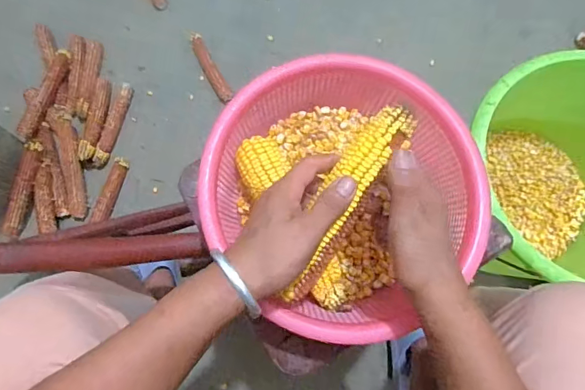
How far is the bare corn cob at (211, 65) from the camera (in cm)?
94.6
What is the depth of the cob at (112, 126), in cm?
90.6
